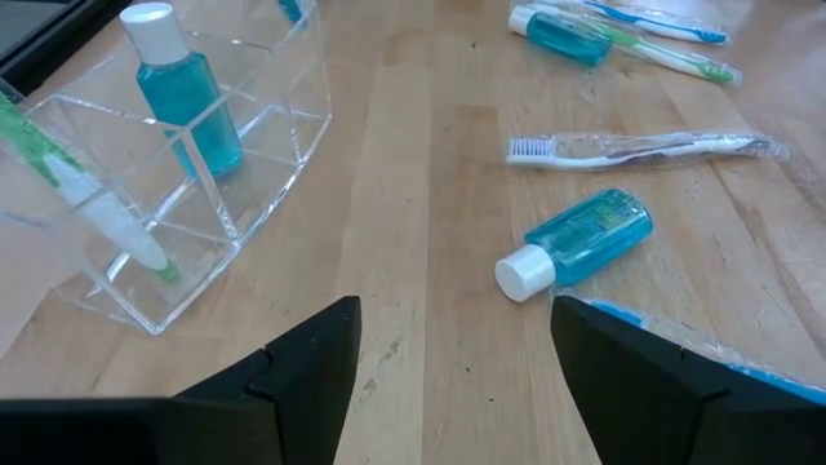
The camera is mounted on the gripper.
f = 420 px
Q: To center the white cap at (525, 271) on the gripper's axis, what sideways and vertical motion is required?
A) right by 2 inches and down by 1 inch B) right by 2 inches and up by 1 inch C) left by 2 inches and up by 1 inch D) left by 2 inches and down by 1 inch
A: A)
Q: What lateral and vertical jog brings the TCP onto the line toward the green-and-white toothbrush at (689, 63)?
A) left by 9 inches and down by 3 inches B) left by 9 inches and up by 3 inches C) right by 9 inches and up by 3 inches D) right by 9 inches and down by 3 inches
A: C)
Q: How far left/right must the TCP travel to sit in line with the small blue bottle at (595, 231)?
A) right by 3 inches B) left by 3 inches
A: A)
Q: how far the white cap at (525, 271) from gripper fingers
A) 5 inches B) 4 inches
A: B)
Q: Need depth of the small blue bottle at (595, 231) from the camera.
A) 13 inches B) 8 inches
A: B)
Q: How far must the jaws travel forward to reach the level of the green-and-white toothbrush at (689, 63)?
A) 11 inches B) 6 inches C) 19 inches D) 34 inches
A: A)
